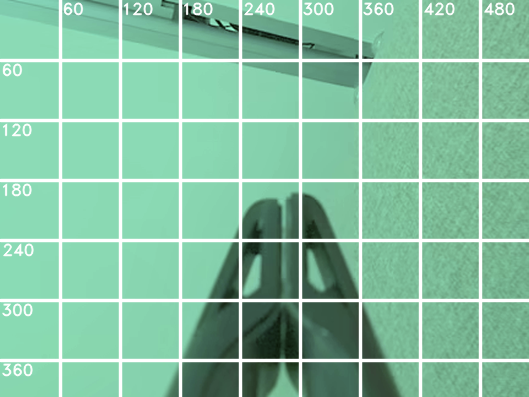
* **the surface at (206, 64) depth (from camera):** 0.742 meters.
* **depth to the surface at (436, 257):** 0.321 meters.
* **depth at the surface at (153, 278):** 0.907 meters.
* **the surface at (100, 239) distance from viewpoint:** 0.874 meters.
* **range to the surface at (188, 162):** 0.811 meters.
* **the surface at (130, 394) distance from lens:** 1.027 meters.
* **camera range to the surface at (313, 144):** 0.794 meters.
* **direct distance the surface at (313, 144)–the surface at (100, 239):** 0.335 meters.
